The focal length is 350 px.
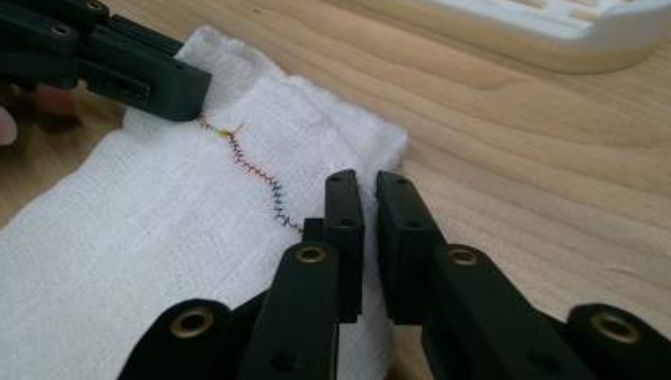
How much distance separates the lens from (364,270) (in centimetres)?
8.9

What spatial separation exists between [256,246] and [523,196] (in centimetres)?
8.3

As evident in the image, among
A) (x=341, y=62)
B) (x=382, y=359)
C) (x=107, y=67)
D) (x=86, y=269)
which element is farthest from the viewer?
(x=341, y=62)

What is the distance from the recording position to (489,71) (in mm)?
140

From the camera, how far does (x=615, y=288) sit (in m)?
0.093

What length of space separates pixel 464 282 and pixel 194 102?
4.49 inches

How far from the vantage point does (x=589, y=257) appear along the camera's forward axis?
9.8 cm

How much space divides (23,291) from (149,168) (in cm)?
5.0

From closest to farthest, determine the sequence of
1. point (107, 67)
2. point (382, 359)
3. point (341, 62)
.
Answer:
point (382, 359) < point (107, 67) < point (341, 62)

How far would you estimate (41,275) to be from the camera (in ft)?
0.339

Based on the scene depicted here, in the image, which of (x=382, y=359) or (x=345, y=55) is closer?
(x=382, y=359)

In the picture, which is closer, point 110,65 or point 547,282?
point 547,282

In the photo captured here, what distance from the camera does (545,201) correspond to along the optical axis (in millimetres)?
109

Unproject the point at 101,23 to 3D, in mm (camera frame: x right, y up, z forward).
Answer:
(-89, 63, 132)

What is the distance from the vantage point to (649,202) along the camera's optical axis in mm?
103

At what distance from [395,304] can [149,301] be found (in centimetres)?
6.5

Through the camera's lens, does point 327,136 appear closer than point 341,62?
Yes

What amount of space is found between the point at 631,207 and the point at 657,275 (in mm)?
21

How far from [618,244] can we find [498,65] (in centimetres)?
8.0

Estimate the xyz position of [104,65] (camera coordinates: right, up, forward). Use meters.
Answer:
(-0.082, 0.044, 0.125)

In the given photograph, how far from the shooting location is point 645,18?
0.113 metres

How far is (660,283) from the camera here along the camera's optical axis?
9.2 centimetres

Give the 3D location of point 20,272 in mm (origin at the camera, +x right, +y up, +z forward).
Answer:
(-95, -25, 106)
